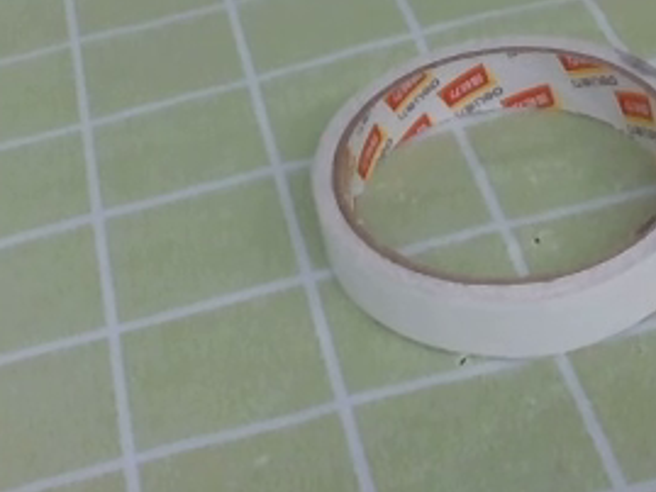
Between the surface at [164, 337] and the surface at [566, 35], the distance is 6 inches.
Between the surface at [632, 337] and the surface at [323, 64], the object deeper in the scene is the surface at [323, 64].
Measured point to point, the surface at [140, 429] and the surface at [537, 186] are 4 inches apart.
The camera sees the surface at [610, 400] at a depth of 12 inches.
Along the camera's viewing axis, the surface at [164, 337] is 13 inches out.
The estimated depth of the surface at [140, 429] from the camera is 13 inches.
